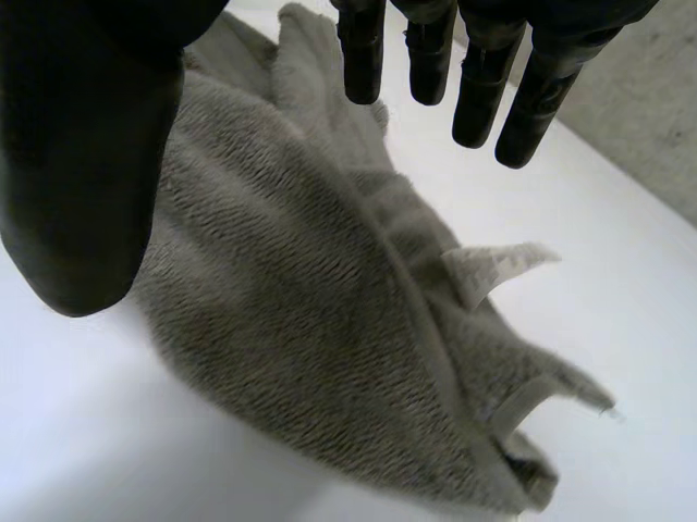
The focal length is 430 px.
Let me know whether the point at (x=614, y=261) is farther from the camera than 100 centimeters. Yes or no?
no
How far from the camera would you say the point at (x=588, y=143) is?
Estimated at 0.656 meters.
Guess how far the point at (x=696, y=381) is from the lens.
About 0.410 meters.
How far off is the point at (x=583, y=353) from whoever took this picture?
Approximately 0.394 meters.
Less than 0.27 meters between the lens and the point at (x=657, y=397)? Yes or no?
no
